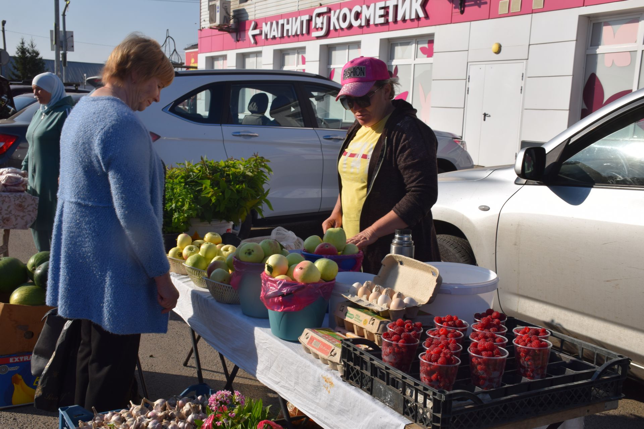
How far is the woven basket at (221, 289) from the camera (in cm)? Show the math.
Endpoints: (204, 278), (239, 303)
Real size ≈ 19.7 cm
Apparent size = sqrt((239 - 204)^2 + (303 - 278)^2) = 43 px
Focal length ≈ 570 px
Depth = focal length * real size / apparent size = 570 * 19.7 / 43 = 261.1 cm
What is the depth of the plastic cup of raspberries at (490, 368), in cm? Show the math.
Endpoints: (487, 342), (487, 390)
Real size ≈ 13.9 cm
Apparent size = 390 - 342 = 48 px
Depth = focal length * real size / apparent size = 570 * 13.9 / 48 = 165.1 cm
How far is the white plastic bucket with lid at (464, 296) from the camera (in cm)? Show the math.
Endpoints: (427, 263), (497, 276)
Real size ≈ 26.3 cm
Apparent size = sqrt((497 - 427)^2 + (276 - 263)^2) = 71 px
Depth = focal length * real size / apparent size = 570 * 26.3 / 71 = 211.1 cm
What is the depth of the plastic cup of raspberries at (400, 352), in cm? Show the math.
Endpoints: (408, 337), (408, 373)
Real size ≈ 10.7 cm
Apparent size = 373 - 337 = 36 px
Depth = focal length * real size / apparent size = 570 * 10.7 / 36 = 169.4 cm
